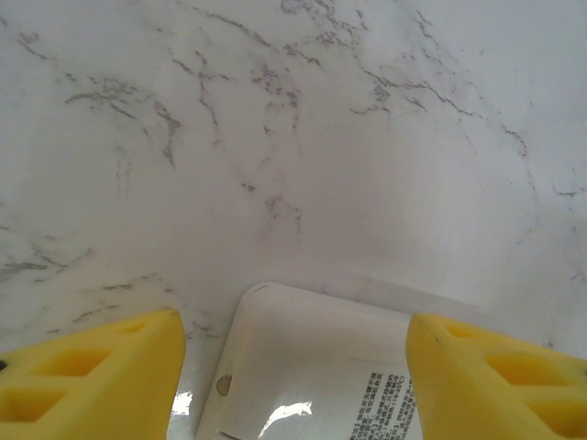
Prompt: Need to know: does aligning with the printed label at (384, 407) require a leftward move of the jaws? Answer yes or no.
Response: no

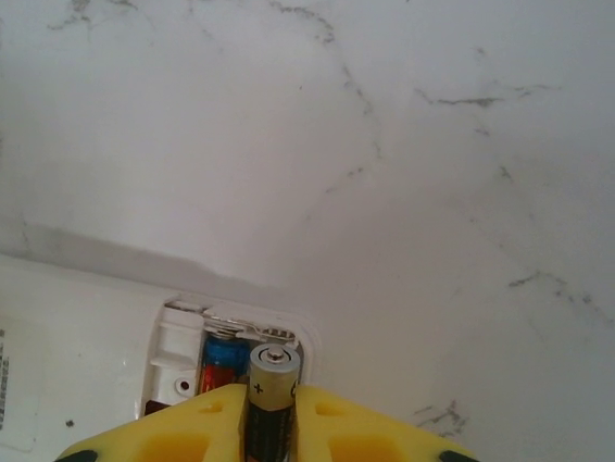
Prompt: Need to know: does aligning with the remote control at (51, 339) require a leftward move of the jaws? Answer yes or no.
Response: yes

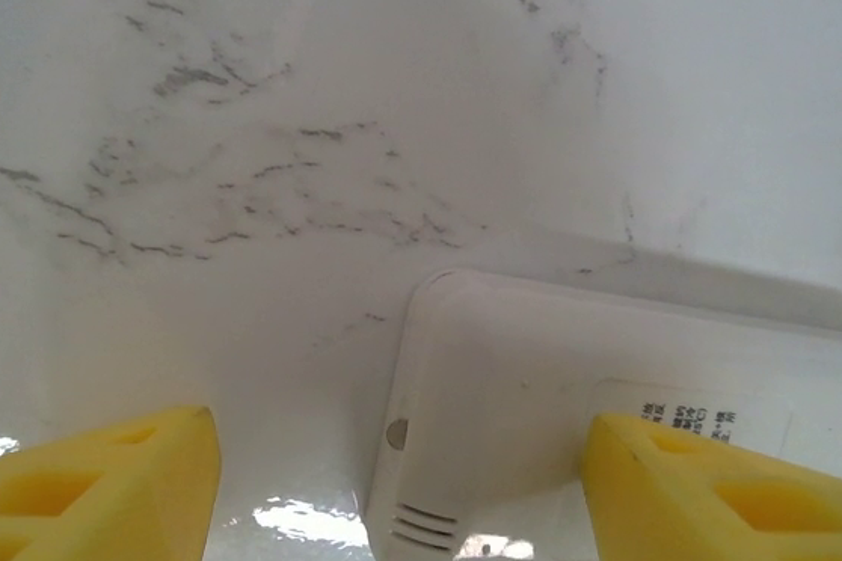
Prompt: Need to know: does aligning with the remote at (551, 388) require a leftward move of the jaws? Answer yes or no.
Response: no

